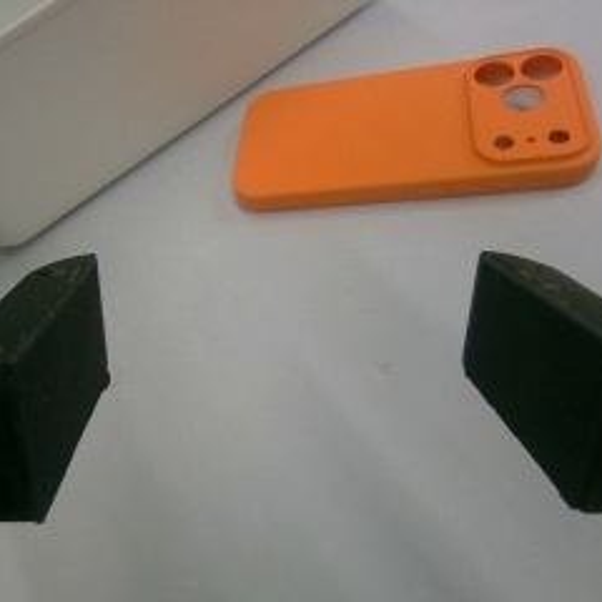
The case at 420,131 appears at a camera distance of 24.1 centimetres.
